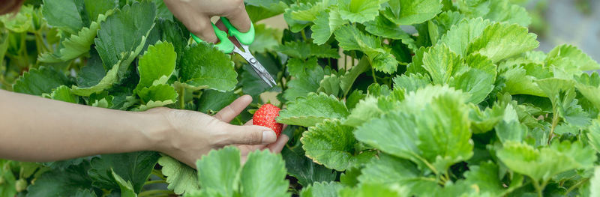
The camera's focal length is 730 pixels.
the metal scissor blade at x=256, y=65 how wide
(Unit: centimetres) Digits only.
1.2
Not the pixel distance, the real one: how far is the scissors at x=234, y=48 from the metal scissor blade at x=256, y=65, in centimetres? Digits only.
3.7
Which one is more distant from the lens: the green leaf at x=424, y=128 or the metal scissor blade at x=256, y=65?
metal scissor blade
